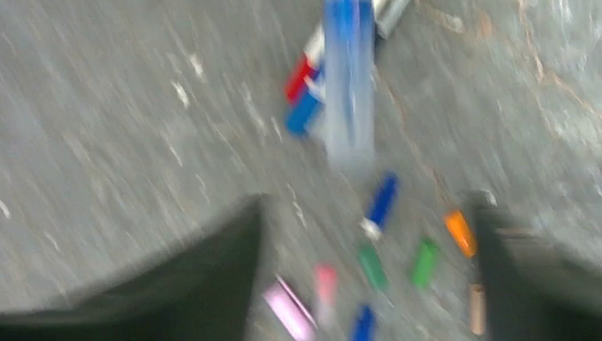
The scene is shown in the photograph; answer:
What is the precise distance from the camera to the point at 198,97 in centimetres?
36.1

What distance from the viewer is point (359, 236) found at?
33.9cm

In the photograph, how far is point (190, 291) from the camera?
0.303 ft

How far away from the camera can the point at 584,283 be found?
0.080 m

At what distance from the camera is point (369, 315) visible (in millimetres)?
346

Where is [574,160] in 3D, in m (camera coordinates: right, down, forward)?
(0.165, -0.005, 0.279)

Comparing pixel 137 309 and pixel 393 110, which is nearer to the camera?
pixel 137 309

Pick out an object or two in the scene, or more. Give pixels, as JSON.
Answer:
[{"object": "held pen", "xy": [347, 38]}]

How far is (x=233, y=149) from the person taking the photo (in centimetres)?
36.0

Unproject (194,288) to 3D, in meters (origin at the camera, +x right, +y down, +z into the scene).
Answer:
(-0.019, 0.021, 0.094)

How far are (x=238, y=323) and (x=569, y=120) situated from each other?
0.241m

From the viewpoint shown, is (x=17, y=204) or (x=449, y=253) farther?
(x=17, y=204)

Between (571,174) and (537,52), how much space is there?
0.077 meters

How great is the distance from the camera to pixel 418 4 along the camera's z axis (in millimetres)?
292

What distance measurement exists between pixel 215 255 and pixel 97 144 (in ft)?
1.076

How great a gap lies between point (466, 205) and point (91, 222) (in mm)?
291

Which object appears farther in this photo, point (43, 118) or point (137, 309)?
point (43, 118)

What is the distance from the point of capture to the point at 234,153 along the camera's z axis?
36.1 centimetres
